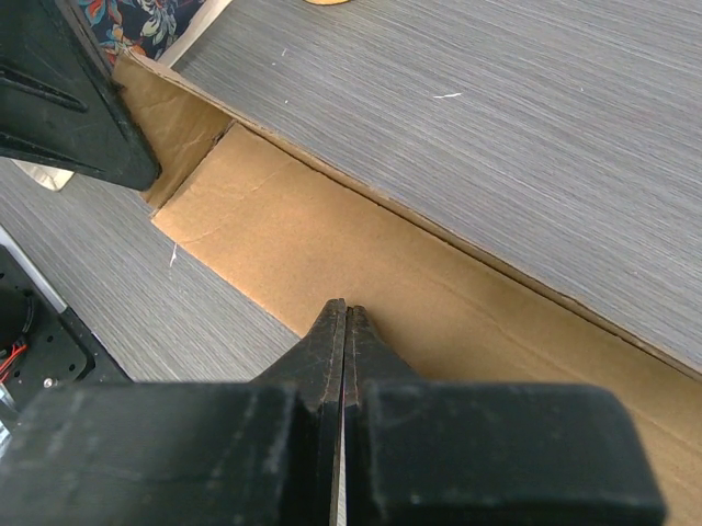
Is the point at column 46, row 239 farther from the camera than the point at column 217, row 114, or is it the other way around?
the point at column 46, row 239
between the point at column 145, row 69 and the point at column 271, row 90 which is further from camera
the point at column 271, row 90
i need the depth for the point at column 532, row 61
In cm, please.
approximately 38.5 cm
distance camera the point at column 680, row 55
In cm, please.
approximately 35.6 cm
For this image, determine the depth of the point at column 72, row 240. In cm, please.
approximately 42.7 cm
